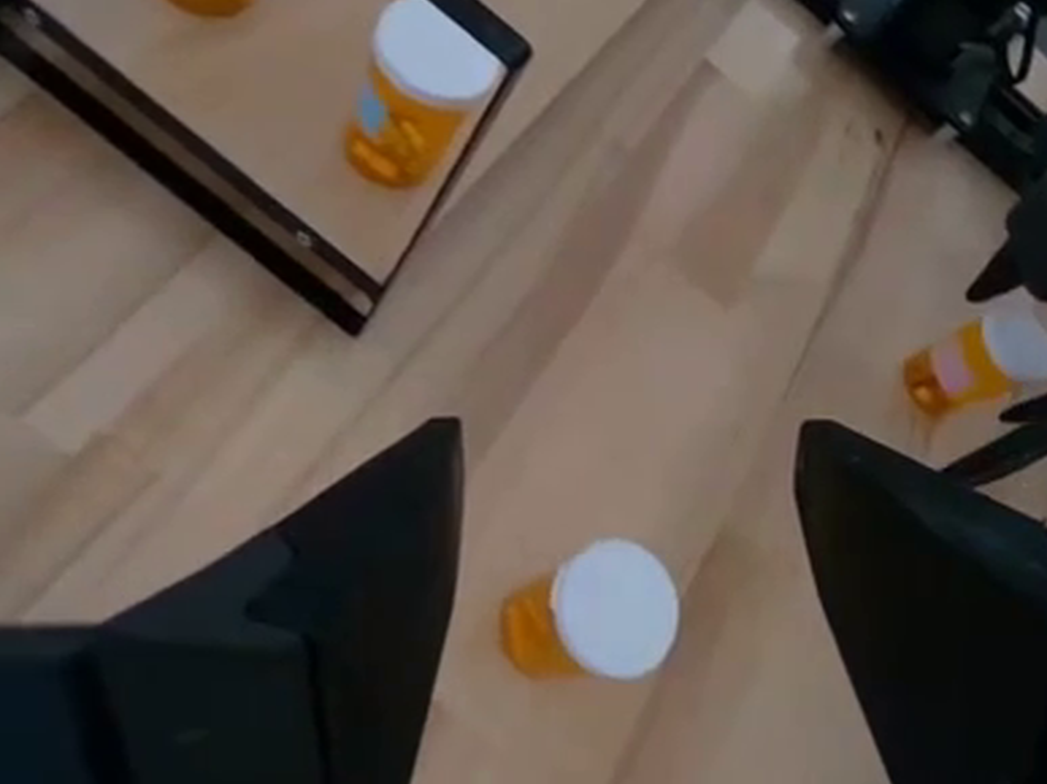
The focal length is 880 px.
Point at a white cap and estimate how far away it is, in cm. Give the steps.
Position in the image: (615, 590)
Edges: (568, 561), (664, 657)
Size in pixels = √((664 - 568)² + (657 - 561)²) = 136 px
Actual size ≈ 4.6 cm
Depth = focal length · actual size / size in pixels = 880 · 4.6 / 136 = 29.8 cm
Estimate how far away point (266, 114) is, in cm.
34.0
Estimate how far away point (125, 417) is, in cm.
31.6
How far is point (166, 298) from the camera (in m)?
0.340
